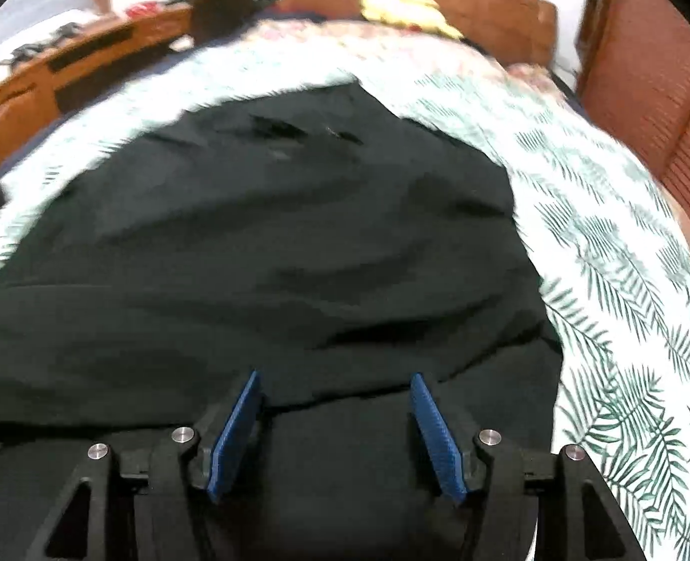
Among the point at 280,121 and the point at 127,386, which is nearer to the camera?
the point at 127,386

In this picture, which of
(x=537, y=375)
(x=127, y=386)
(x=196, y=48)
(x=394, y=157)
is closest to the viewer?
(x=127, y=386)

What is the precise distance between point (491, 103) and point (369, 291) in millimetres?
549

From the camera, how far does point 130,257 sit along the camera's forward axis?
168mm

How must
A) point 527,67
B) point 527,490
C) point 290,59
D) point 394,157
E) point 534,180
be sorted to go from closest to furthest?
point 527,490
point 394,157
point 534,180
point 290,59
point 527,67

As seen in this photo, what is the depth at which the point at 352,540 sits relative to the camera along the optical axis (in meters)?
0.090

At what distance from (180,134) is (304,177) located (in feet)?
0.499

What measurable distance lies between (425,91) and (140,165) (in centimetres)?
47.6

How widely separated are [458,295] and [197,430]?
15.1 cm

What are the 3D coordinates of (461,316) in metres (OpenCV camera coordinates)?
(0.066, 0.020, 0.164)

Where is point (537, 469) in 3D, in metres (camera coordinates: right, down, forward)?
(0.055, 0.052, 0.062)

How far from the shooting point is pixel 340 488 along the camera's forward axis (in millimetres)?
109

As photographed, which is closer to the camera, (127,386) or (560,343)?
(127,386)

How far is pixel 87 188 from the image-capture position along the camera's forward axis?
205 millimetres

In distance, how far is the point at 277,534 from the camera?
89 mm

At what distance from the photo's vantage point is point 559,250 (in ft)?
0.778

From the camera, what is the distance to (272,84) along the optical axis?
1.510ft

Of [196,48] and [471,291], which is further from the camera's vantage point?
[196,48]

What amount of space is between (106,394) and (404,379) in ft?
0.496

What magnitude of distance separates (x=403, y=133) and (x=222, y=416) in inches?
11.99

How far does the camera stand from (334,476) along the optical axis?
112mm

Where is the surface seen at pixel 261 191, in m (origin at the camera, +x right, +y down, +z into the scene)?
(-0.064, -0.068, 0.224)

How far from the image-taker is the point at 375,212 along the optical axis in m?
0.203
